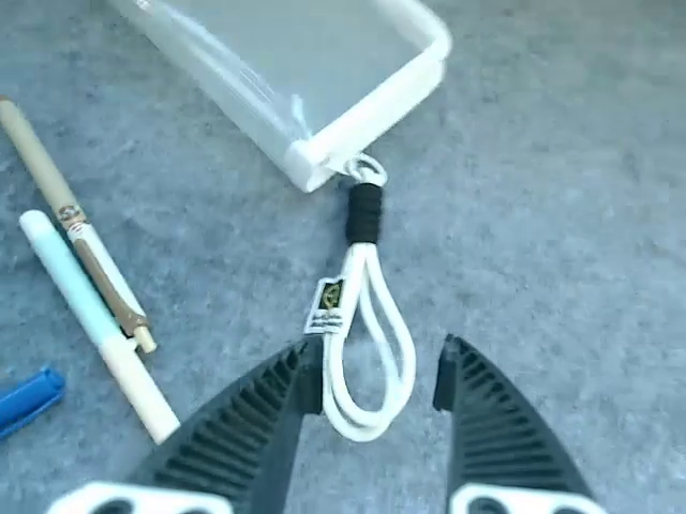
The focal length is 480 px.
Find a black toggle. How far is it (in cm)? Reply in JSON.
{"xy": [362, 227], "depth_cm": 22.4}
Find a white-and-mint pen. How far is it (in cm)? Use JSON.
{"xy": [118, 350], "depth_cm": 20.6}
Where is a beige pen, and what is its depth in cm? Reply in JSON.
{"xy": [97, 259], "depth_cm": 21.0}
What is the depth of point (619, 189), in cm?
26.7
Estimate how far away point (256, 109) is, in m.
0.238
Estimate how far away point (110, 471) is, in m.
0.204
